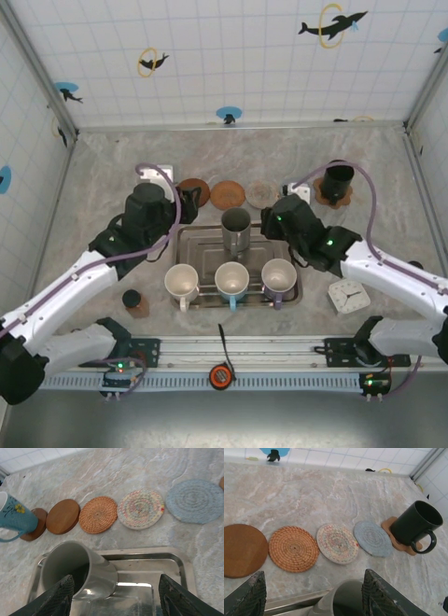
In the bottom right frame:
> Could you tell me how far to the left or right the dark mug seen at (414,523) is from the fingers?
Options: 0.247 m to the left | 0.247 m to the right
0.247 m to the right
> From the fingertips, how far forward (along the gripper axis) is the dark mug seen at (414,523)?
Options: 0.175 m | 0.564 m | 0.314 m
0.314 m
